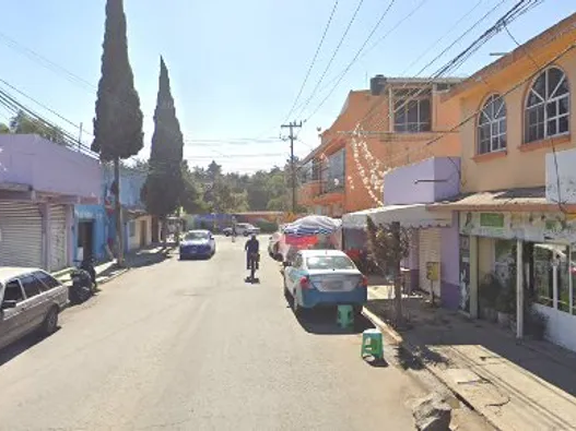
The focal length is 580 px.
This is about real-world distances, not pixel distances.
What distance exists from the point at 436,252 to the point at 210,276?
1100cm

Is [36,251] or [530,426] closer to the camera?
[530,426]

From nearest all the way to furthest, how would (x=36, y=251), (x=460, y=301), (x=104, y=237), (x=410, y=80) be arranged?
(x=460, y=301) < (x=36, y=251) < (x=410, y=80) < (x=104, y=237)

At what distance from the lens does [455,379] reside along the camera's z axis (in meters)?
8.57

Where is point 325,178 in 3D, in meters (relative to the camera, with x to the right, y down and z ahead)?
(2.63, -2.61, 40.82)

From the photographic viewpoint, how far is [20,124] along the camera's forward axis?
46035 mm

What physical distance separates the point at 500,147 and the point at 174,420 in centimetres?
932

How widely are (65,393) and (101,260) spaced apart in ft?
82.1

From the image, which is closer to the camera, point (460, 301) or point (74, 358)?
point (74, 358)

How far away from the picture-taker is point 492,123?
13.2 metres

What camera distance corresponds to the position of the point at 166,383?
8.62 meters

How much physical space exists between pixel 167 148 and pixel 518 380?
38970 millimetres

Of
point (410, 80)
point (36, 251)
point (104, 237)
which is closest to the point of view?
point (36, 251)

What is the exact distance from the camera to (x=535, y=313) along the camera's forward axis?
1111 cm

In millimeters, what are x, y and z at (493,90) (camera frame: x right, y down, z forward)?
(4705, -2879, 13064)

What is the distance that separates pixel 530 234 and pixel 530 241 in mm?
405

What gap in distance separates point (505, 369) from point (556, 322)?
2.13 m

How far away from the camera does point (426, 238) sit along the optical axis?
17.5m

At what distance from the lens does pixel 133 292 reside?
1950 centimetres

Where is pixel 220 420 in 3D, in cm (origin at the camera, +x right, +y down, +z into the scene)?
(-80, 245, 701)

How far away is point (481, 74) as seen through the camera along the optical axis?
12.9m

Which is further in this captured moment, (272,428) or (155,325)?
(155,325)

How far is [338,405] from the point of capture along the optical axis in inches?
300
